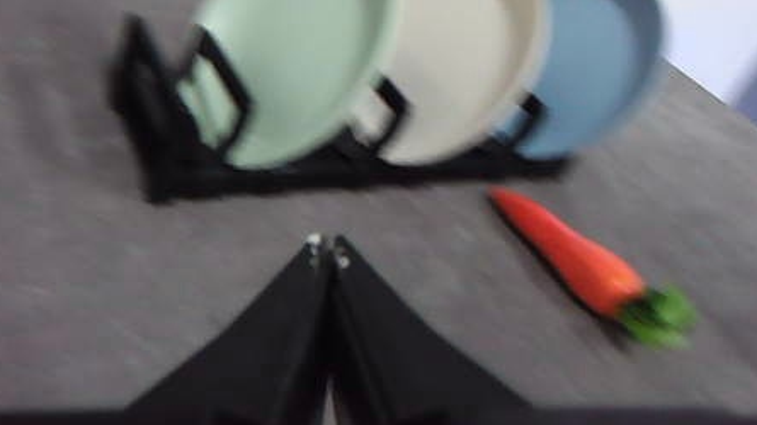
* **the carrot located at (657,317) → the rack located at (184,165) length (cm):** 33.9
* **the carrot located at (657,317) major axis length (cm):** 14.4
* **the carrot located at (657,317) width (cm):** 4.2
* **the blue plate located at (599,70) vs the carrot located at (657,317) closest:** carrot
